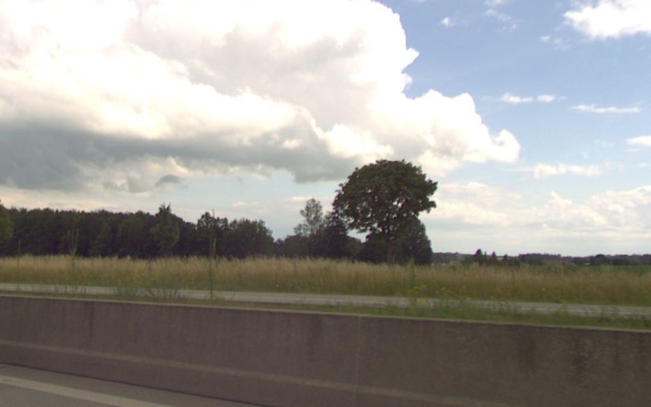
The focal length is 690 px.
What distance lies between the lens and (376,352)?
619cm

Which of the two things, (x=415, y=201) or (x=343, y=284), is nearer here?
(x=343, y=284)

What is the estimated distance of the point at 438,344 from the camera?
5.96 m

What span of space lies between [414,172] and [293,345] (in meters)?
33.6

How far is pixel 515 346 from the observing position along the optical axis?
5692 millimetres

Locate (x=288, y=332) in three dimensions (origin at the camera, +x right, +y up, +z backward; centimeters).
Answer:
(-35, -119, -659)

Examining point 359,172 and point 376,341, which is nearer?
point 376,341

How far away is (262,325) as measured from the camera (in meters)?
6.84

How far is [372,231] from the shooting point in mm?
39776

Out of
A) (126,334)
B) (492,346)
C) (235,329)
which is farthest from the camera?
(126,334)

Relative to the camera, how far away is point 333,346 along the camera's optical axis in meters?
6.35

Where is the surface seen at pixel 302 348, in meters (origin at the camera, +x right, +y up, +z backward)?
(-0.22, -1.32, -6.56)

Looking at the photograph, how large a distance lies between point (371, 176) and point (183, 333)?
32.9m

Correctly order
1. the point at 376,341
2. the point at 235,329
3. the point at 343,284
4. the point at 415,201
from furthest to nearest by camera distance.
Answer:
1. the point at 415,201
2. the point at 343,284
3. the point at 235,329
4. the point at 376,341

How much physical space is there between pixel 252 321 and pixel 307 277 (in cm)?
2653

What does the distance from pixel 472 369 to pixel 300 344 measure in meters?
1.60

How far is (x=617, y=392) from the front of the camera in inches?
209

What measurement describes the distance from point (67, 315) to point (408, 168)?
32.6 meters

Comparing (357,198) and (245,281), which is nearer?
(245,281)

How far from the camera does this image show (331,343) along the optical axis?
21.0 ft

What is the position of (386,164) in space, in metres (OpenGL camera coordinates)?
(3.21, 2.06, -40.34)

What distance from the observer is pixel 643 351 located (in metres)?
5.28

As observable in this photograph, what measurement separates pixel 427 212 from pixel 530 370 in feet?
111
